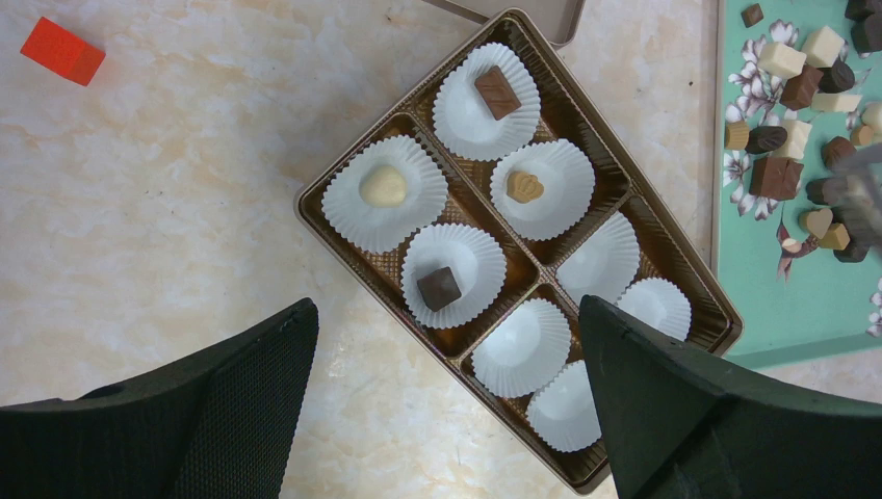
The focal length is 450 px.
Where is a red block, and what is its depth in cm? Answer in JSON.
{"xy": [53, 47], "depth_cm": 26.0}
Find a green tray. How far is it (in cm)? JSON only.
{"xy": [803, 298], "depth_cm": 45.2}
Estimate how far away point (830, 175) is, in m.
0.434
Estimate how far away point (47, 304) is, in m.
0.297
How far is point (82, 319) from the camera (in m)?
0.304
